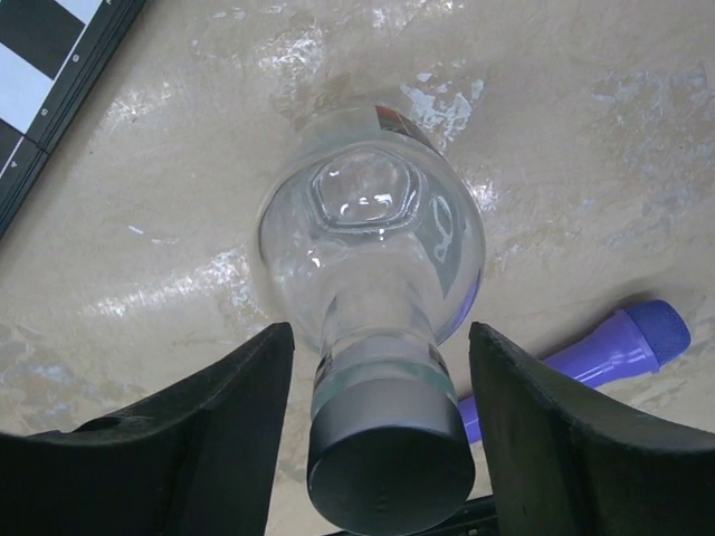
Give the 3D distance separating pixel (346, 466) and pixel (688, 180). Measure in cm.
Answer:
32.7 centimeters.
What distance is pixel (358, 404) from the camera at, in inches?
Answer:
3.9 inches.
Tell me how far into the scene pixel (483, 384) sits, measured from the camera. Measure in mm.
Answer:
129 millimeters.
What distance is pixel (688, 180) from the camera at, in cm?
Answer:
31.3 centimeters.
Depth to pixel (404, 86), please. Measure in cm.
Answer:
28.7 centimeters.
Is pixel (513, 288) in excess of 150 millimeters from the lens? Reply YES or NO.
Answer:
YES.
